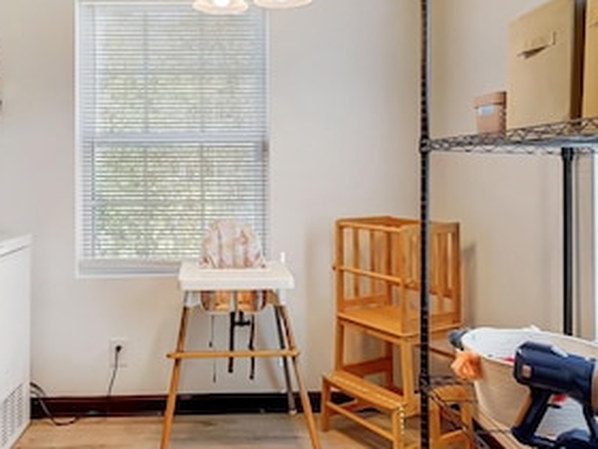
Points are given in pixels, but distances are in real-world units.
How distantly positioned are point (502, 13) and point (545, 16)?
36.3 inches

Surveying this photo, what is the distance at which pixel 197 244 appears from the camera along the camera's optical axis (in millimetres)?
2665

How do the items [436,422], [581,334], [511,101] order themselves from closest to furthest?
[511,101] → [581,334] → [436,422]

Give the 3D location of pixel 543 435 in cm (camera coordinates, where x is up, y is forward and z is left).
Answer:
(-47, 134, -53)

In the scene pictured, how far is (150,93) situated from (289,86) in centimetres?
68

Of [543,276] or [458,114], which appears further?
[458,114]

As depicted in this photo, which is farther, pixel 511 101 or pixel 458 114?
pixel 458 114

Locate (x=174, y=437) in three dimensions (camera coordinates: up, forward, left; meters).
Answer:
(-0.92, 2.37, 0.56)

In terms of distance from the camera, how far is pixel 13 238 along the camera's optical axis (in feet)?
7.30

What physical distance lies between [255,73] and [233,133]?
0.31 meters

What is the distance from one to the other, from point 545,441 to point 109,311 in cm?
190

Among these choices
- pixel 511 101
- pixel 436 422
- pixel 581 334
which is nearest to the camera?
pixel 511 101

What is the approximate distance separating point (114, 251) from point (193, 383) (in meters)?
0.75

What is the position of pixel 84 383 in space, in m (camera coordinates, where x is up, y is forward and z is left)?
(-0.76, 2.54, 1.05)

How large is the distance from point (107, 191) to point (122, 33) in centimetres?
78

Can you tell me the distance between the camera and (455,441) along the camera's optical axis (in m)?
2.42

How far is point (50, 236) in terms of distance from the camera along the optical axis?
2481 millimetres

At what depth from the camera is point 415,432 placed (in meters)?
2.39

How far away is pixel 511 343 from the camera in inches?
63.7

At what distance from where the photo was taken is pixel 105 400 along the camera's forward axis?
255 cm

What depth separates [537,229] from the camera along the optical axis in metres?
2.06

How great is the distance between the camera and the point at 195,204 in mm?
2651

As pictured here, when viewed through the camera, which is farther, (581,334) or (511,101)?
(581,334)
